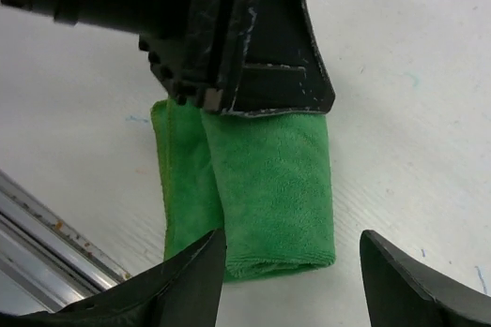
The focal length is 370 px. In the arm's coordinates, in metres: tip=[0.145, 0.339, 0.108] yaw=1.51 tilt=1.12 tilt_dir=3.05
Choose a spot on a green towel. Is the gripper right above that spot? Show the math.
Green towel: at (247, 177)
Spot straight below the gripper: (288, 248)
Gap right in the picture ≈ -0.021 m
Gap up in the picture ≈ 0.038 m
Picture right, in the arm's axes = (cos(yaw), sin(yaw)) = (cos(1.51), sin(1.51)) = (0.061, 0.998)
Picture up, in the arm's axes = (-sin(yaw), cos(yaw)) = (-0.998, 0.061)
Move = gap right · picture right + gap up · picture up = -0.021 · (0.061, 0.998) + 0.038 · (-0.998, 0.061) = (-0.039, -0.019) m
Goal = tip + move = (0.145, 0.339) + (-0.039, -0.019) = (0.106, 0.320) m
Distance to move = √((-0.039)² + (-0.019)²) = 0.043 m
Lined up (within 0.02 m)? 0.043 ≥ 0.02, so no
